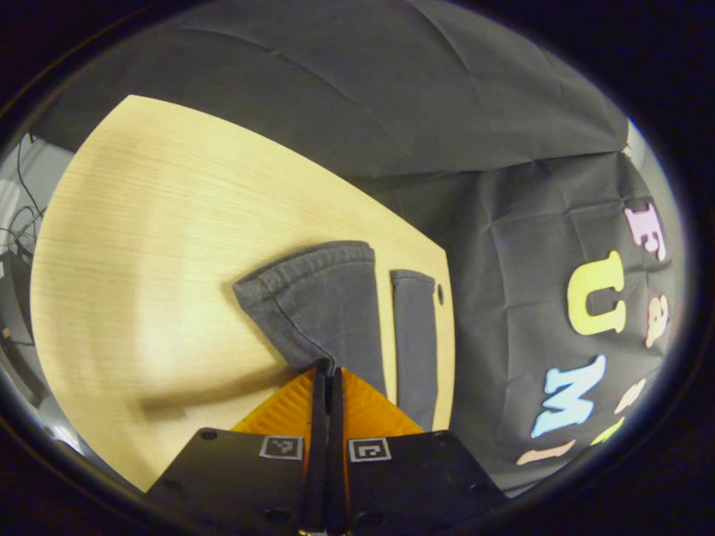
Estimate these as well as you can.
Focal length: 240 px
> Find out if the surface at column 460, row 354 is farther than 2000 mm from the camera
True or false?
False
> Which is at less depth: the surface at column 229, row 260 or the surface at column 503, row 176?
Comparing the surface at column 229, row 260 and the surface at column 503, row 176, the smaller distance from the camera belongs to the surface at column 229, row 260.
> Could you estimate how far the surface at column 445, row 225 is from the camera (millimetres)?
Looking through the camera, the surface at column 445, row 225 is about 1116 mm away.
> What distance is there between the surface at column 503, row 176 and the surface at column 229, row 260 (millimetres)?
The distance from the surface at column 503, row 176 to the surface at column 229, row 260 is 1372 mm.
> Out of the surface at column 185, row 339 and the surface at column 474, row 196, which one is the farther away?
Measured from the camera, the farther of the surface at column 185, row 339 and the surface at column 474, row 196 is the surface at column 474, row 196.
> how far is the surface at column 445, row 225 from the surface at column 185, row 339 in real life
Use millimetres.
Measured in 3D, the distance from the surface at column 185, row 339 to the surface at column 445, row 225 is 1180 mm.
